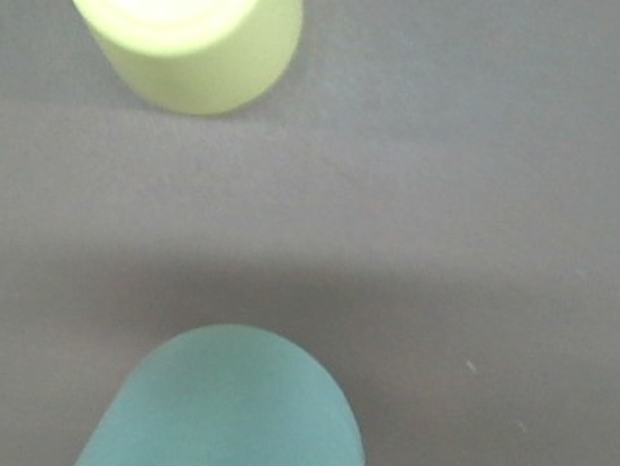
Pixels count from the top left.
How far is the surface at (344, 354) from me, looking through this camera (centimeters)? Roughly 29.5 cm
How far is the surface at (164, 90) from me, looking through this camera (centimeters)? Roughly 25.0 cm
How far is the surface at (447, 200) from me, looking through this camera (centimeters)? Roughly 29.2 cm
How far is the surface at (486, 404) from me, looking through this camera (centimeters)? Roughly 29.8 cm
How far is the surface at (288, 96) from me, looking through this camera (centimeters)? Roughly 28.7 cm
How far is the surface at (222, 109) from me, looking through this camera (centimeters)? Roughly 28.0 cm
